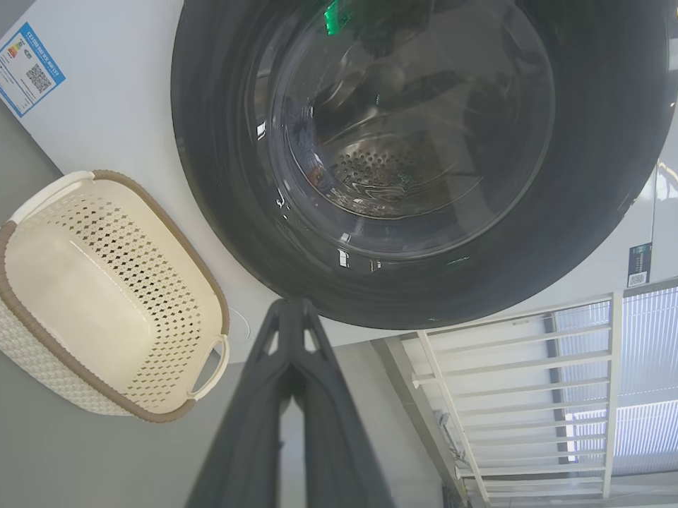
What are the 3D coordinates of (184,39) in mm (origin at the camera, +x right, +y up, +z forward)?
(-138, 194, 289)

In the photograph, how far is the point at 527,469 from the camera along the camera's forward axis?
167.7 cm

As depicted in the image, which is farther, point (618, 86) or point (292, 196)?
point (292, 196)

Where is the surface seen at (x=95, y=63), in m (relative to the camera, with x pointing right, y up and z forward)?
(-0.259, 0.204, 0.330)

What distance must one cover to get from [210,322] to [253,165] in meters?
0.258

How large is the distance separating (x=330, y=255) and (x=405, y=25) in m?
0.257

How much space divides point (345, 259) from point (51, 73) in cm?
40.4

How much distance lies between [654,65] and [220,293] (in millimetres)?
514

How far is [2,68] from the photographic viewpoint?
0.335 metres

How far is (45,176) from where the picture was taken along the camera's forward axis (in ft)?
1.347

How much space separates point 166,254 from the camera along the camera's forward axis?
46.3cm

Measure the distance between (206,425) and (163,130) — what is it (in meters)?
0.479

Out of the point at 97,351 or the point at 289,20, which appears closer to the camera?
the point at 289,20

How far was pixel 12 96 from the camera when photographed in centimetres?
35.5

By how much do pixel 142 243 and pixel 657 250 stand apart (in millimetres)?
639

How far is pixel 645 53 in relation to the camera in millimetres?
259

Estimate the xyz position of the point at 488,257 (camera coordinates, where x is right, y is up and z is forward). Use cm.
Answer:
(16.7, -0.3, 40.5)

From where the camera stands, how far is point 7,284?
10.15 inches

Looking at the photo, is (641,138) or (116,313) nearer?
(641,138)

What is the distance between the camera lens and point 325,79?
35.1 cm

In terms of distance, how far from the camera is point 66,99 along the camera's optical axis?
35.4cm
